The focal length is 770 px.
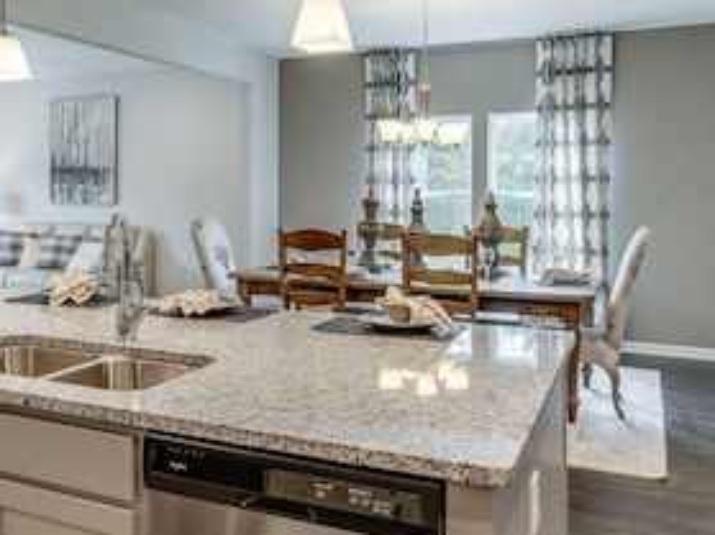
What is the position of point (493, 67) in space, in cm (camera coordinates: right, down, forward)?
(118, -179, 691)

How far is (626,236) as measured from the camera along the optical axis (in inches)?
260

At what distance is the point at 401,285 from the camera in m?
4.64

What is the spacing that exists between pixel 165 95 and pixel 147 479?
6371 mm

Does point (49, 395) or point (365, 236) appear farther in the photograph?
point (365, 236)

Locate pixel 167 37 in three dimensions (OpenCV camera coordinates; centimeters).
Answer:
(-145, -175, 561)

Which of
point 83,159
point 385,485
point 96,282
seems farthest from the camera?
point 83,159

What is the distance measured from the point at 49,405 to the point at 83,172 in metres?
6.72

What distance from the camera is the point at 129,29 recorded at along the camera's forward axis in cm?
515

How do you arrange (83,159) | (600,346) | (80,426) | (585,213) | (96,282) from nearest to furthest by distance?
(80,426), (96,282), (600,346), (585,213), (83,159)

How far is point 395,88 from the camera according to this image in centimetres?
708

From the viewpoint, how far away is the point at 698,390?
555 cm

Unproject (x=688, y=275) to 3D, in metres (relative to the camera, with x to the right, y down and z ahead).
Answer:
(2.58, 0.03, 6.51)

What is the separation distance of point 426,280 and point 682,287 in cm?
296

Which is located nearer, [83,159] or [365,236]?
[365,236]

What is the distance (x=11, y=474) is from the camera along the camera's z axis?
172cm

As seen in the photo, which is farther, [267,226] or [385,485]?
[267,226]

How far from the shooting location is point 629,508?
3.53m

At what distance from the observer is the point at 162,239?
7.56 metres

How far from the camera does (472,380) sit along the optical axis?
1.87 meters

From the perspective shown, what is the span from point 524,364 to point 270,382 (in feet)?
2.18

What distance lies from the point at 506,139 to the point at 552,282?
7.76 feet

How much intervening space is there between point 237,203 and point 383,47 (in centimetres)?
198
